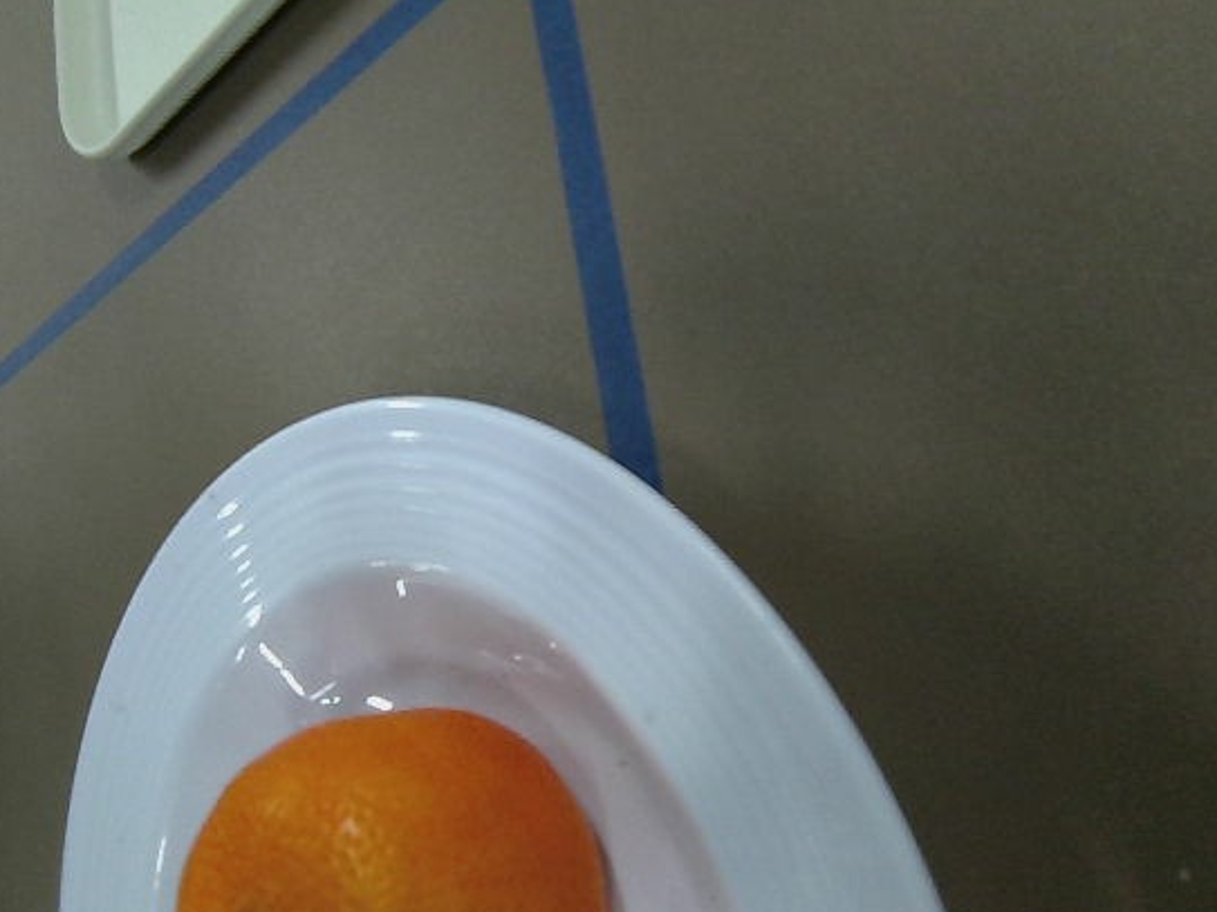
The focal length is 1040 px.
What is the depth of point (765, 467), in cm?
17.2
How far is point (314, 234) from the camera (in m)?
0.27
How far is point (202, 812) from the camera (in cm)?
23.4
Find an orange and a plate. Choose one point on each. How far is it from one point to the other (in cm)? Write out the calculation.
Orange: at (393, 883), depth: about 15.2 cm
Plate: at (406, 552), depth: about 18.6 cm
Offset in the image plane: about 4.7 cm
Depth offset = 18.6 - 15.2 = 3.4 cm
Distance = sqrt(offset in the image plane^2 + depth offset^2) = sqrt(4.7^2 + 3.4^2) = 5.8 cm
